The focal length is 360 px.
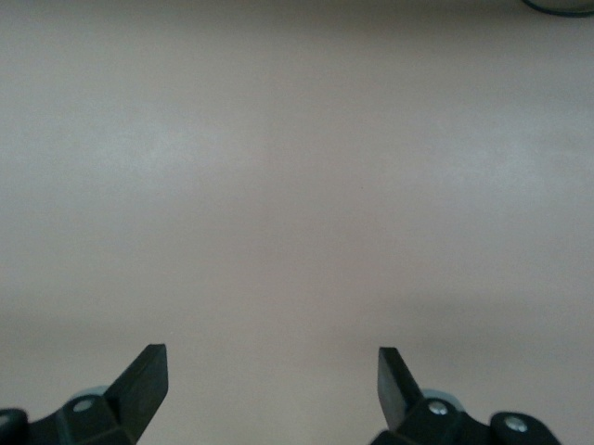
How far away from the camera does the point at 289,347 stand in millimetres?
614

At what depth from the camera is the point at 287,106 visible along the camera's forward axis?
0.593 meters

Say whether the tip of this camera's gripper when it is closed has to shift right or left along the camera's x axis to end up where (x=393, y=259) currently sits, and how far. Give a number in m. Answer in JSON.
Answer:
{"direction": "right", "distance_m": 0.169}

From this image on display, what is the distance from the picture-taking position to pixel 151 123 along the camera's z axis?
59.4 centimetres

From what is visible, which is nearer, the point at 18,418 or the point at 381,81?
the point at 18,418

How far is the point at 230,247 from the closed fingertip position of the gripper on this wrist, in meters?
0.456

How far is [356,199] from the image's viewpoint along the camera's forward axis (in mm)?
601

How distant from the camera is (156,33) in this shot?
584mm

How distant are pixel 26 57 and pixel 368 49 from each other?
0.562 m

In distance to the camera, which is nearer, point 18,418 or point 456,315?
point 18,418

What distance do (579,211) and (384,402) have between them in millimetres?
643

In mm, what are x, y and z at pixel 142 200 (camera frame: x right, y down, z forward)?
(-263, -39, 601)

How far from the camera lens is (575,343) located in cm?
60.7

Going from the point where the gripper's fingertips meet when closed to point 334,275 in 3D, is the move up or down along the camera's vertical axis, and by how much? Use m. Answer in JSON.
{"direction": "down", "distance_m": 0.028}

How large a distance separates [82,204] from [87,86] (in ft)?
0.643

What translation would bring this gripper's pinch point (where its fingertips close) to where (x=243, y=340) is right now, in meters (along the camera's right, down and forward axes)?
(-0.085, 0.141, 0.451)

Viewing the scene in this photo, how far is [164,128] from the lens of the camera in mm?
594

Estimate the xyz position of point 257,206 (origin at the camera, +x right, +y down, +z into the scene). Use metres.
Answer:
(-0.070, -0.030, 0.603)

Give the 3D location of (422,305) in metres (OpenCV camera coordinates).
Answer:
(0.209, 0.138, 0.607)

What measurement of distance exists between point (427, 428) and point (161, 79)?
63.1 centimetres

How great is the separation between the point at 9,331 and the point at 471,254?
801 mm

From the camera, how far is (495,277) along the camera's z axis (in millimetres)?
603

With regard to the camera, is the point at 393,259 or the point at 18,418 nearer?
the point at 18,418

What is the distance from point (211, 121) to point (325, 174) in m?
0.209

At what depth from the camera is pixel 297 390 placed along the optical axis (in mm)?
617
